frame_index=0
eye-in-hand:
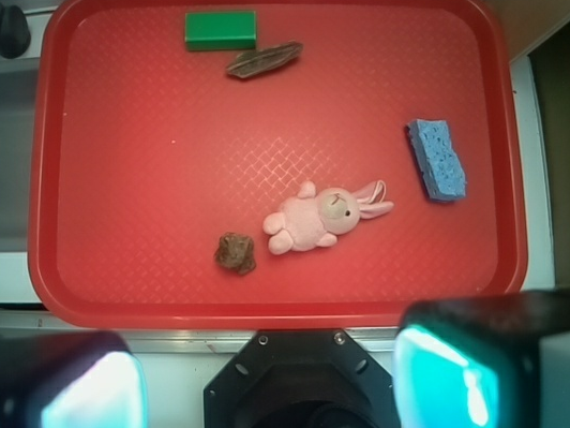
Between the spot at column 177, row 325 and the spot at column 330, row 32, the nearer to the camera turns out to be the spot at column 177, row 325.
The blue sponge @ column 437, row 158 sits 0.285 m from the camera.
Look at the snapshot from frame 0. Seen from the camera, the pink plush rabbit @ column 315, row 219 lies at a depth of 0.270 m.
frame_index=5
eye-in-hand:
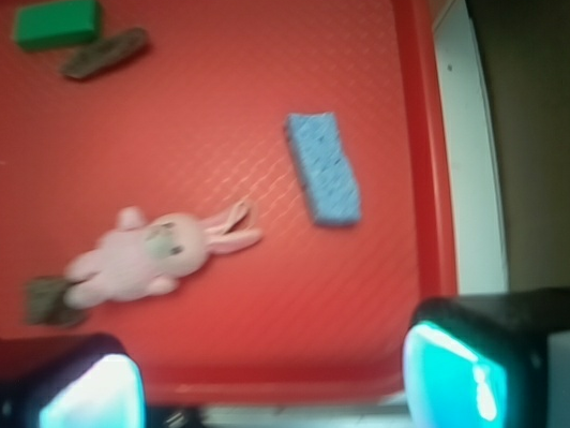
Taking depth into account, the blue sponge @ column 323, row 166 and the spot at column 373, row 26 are 0.109 m apart.
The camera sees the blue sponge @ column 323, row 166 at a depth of 0.198 m.
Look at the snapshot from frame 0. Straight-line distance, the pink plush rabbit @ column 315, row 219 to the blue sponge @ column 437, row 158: 0.111 m.
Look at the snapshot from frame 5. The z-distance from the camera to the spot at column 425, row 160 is 0.209 m.
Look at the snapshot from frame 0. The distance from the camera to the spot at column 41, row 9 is 0.301 m.
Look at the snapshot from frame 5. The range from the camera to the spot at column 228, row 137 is 0.219 m.
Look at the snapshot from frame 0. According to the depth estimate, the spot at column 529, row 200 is 0.310 m from the camera.
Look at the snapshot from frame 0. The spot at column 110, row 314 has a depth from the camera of 0.261 m.
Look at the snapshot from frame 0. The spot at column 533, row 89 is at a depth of 0.322 m.
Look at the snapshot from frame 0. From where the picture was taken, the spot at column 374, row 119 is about 0.306 m away.
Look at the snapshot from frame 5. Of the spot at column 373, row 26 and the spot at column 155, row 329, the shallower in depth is the spot at column 155, row 329.
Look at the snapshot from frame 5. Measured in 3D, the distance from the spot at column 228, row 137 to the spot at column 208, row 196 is 0.039 m.
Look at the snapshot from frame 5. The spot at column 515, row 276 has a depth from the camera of 0.213 m.
